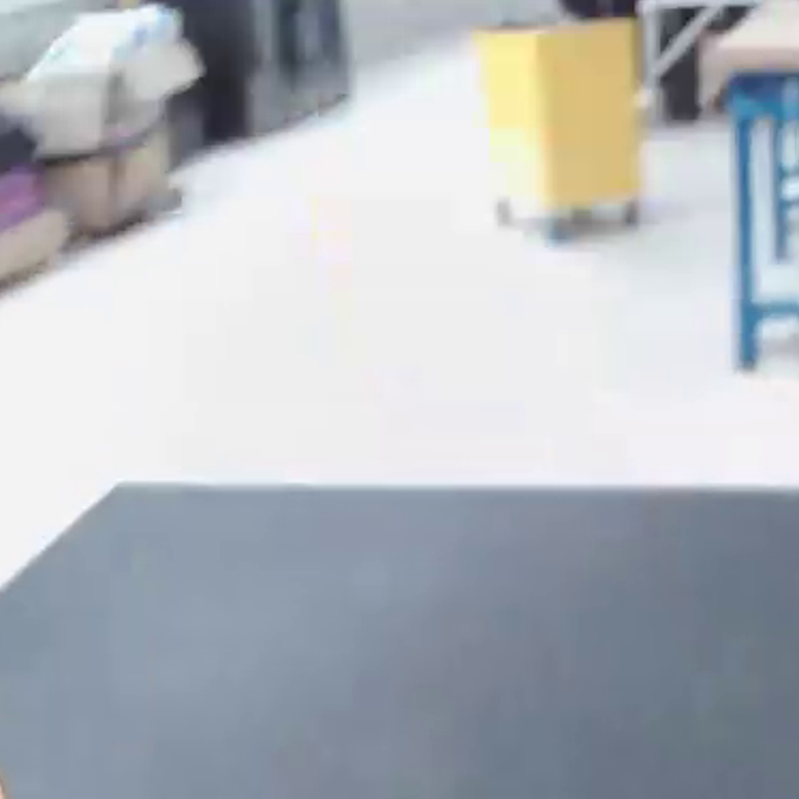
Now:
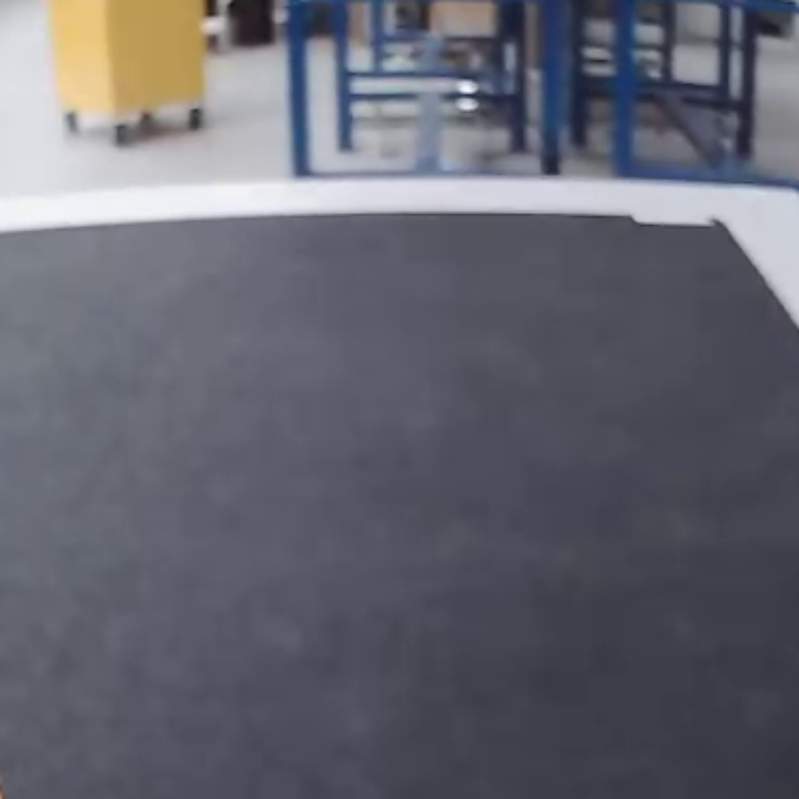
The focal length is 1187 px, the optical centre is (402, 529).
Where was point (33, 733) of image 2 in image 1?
out of view
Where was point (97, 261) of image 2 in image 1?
[620, 518]
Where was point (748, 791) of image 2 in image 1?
out of view
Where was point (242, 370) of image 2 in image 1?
[794, 706]
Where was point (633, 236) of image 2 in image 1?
out of view
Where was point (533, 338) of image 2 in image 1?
out of view
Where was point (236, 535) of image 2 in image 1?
out of view
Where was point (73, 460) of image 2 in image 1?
out of view
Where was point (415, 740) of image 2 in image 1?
out of view
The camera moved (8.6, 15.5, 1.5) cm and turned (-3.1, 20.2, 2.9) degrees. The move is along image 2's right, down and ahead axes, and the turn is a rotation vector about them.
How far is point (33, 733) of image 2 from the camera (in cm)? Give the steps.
In image 1: out of view, so can't triangulate
Estimated depth: about 40.3 cm
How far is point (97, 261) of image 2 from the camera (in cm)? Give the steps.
In image 1: (620, 518)
Lens distortion: too large to triangulate
Estimated depth: about 88.4 cm
